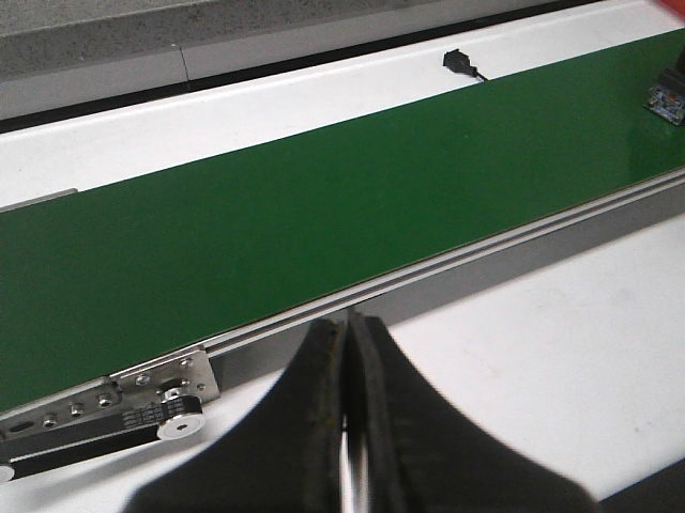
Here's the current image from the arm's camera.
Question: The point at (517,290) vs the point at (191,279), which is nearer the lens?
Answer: The point at (191,279)

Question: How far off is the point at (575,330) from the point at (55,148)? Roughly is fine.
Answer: 48 cm

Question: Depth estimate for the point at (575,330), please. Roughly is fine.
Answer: 38 cm

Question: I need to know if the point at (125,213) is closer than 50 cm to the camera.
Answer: Yes

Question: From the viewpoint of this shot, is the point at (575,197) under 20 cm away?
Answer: No

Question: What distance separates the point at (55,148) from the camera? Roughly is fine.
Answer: 50 cm

